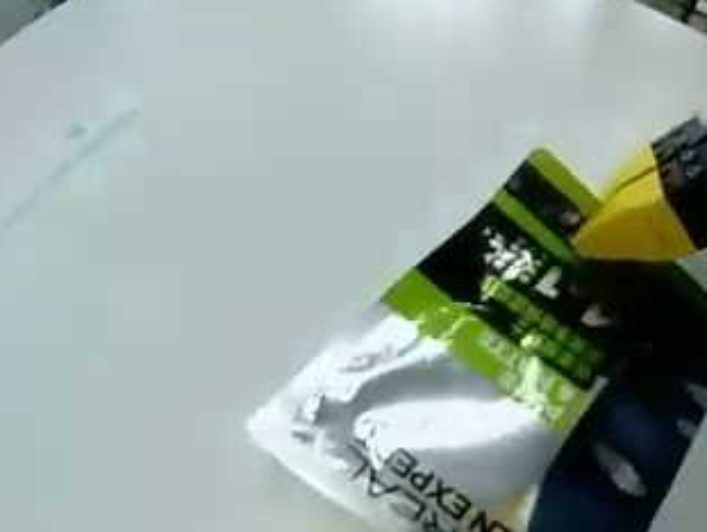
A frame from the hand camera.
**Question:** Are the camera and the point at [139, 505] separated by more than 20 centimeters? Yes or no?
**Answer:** No

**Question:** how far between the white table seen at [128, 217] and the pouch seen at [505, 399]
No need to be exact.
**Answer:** Approximately 19 centimeters

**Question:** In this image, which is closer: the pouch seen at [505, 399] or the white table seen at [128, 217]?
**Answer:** The pouch

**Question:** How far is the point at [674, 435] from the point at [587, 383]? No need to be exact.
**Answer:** Approximately 4 centimeters

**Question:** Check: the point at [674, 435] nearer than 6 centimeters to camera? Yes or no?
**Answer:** No

